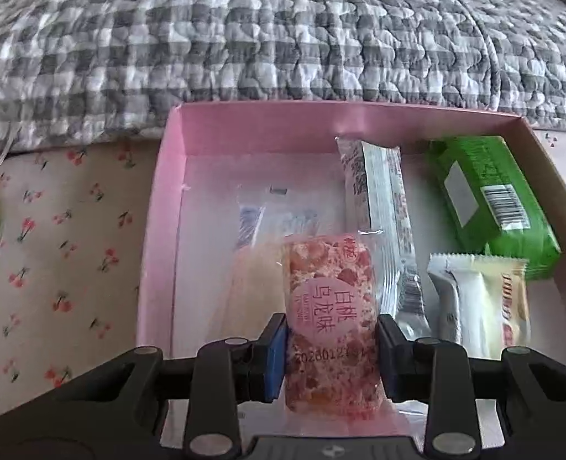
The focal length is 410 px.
I need to know: is the spot at pixel <275, 5> over 12 centimeters from the camera? Yes or no? Answer: yes
At which pixel can you see the grey checked quilt, and how far away, in centimetres? Not visible? Then just say "n/a". Answer: <279, 17>, 27 centimeters
Locate the long white wrapper and estimate the distance from the camera (centimetres). Not visible? Then just say "n/a". Answer: <380, 206>, 22 centimeters
Point to the cherry-print cloth, then give the depth in centimetres. Not visible? Then just say "n/a". Answer: <58, 272>, 23 centimeters
Where in the image do you see a pink box, and how far from the camera (in centimetres)? Not visible? Then just say "n/a". Answer: <158, 206>, 20 centimeters
Let me know whether the spot at pixel <354, 41> is farther from the camera than 50 centimeters. Yes or no? Answer: no
